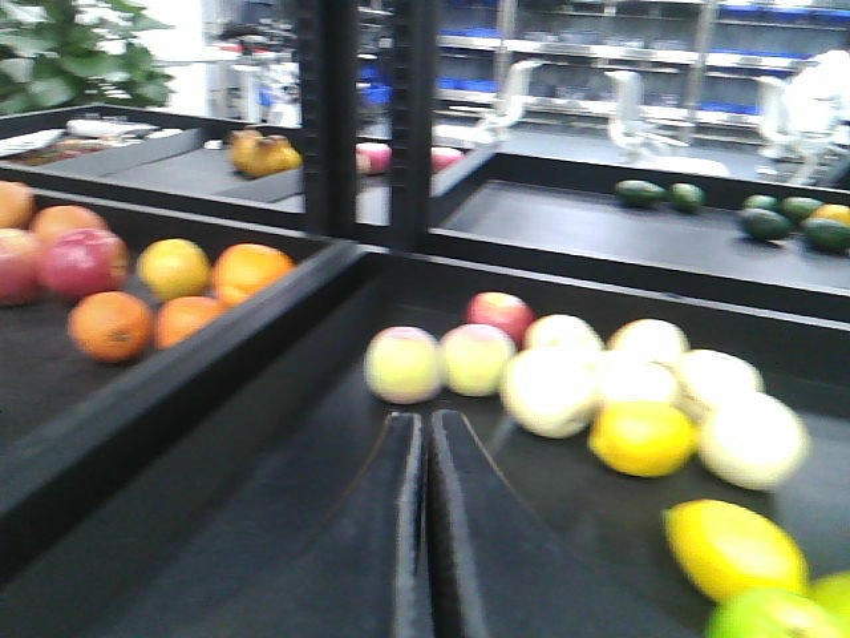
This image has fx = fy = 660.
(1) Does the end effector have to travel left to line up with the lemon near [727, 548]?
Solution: no
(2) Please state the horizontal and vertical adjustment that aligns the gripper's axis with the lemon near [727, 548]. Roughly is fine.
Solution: 20 centimetres right, 24 centimetres down
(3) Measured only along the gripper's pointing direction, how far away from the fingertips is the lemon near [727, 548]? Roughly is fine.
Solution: 24 centimetres
